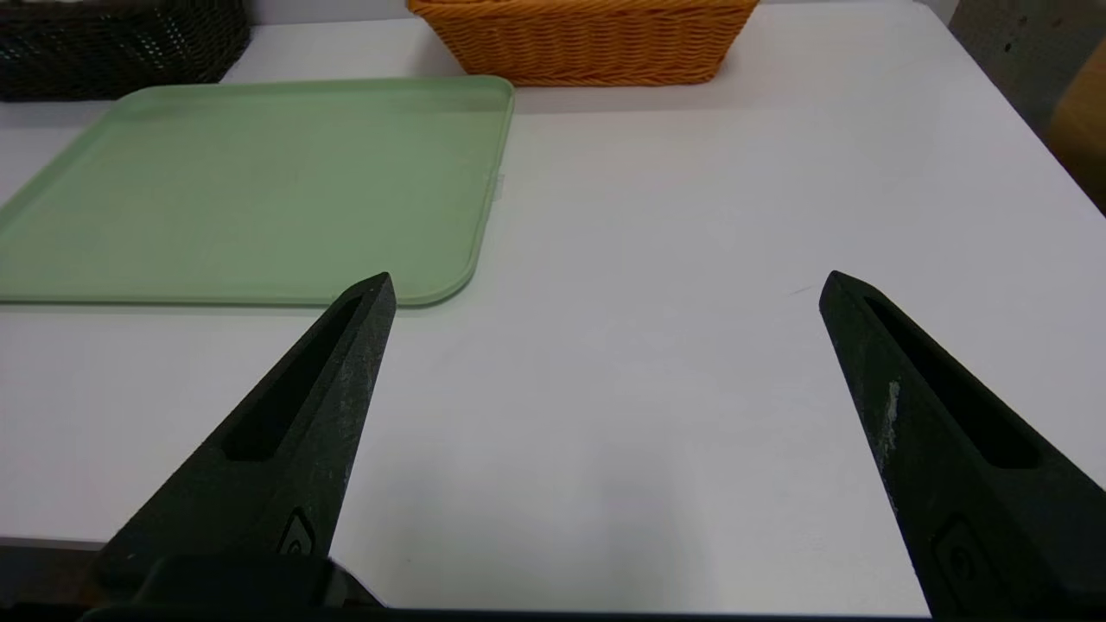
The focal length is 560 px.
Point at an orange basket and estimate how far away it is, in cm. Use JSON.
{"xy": [539, 41], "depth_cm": 45.6}
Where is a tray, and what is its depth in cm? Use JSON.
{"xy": [251, 193], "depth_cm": 42.9}
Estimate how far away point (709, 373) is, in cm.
30.1
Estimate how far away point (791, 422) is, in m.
0.280
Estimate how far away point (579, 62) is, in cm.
47.4
